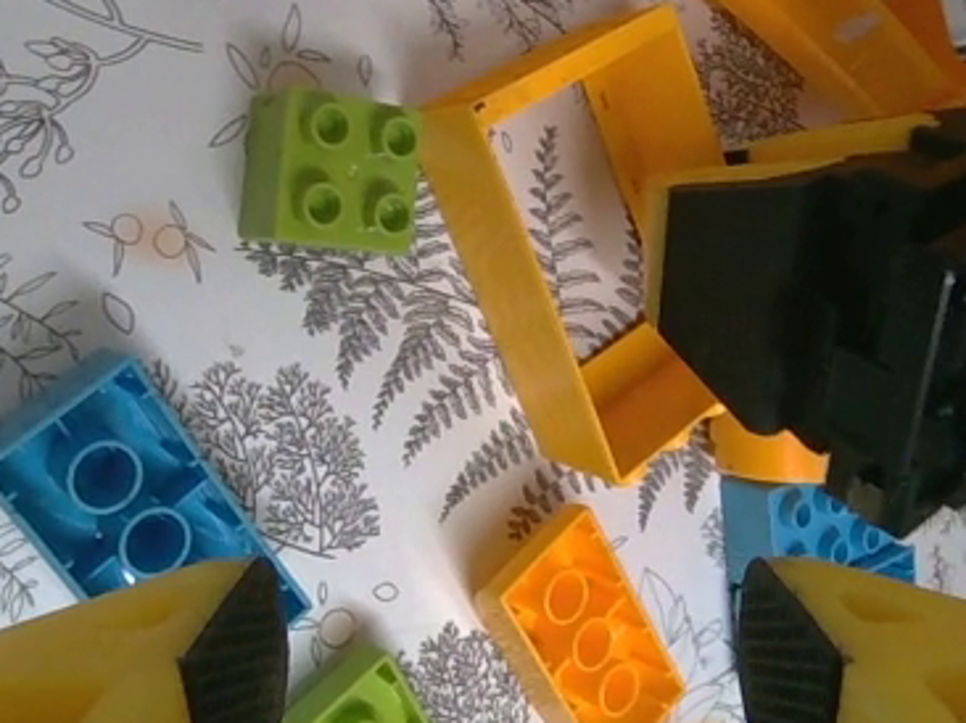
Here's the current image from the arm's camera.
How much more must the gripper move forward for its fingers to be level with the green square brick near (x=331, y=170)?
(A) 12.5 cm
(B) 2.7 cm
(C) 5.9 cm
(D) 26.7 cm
A
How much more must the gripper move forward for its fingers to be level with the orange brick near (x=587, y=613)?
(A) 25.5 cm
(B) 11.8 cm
B
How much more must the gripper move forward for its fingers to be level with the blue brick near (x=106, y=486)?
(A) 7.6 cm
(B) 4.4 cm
A
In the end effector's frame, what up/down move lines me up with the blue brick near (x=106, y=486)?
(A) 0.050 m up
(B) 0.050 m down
B
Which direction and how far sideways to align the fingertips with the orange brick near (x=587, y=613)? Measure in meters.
0.020 m right
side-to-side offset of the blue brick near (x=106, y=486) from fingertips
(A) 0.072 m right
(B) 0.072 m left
B
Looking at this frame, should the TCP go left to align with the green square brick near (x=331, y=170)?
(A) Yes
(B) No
A
